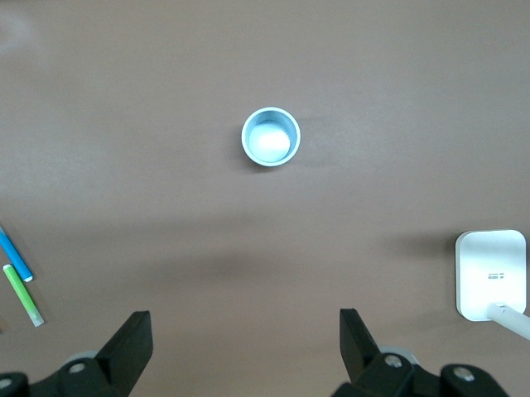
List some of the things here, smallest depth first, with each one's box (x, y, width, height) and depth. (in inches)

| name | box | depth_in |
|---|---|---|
| light blue cup | [242, 108, 59, 59] | 22.6 |
| white plastic device | [455, 230, 75, 109] | 22.8 |
| green marker | [3, 265, 41, 62] | 23.8 |
| blue marker | [0, 227, 33, 55] | 23.8 |

